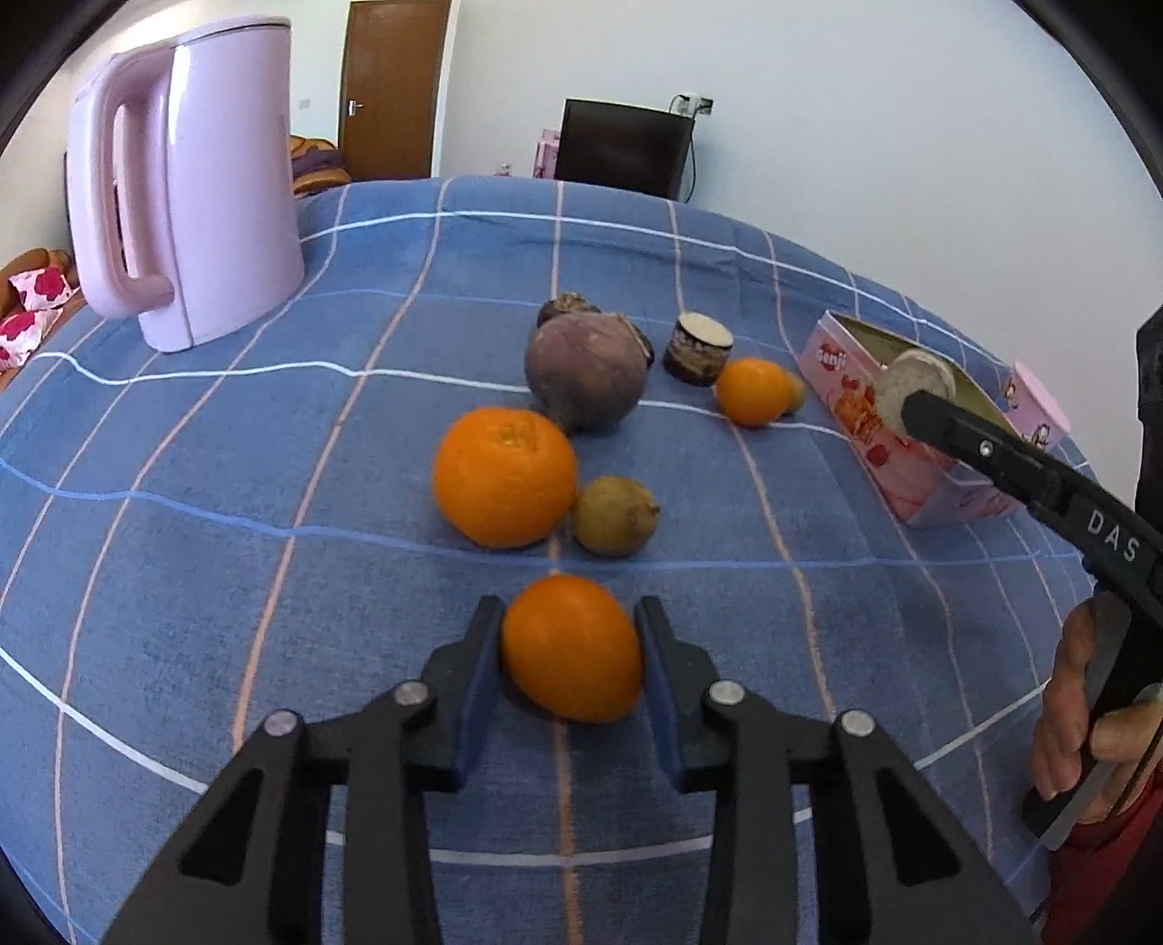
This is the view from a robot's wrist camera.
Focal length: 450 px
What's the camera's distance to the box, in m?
0.205
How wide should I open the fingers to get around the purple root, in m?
0.046
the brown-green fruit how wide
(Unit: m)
0.026
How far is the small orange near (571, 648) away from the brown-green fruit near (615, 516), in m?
0.049
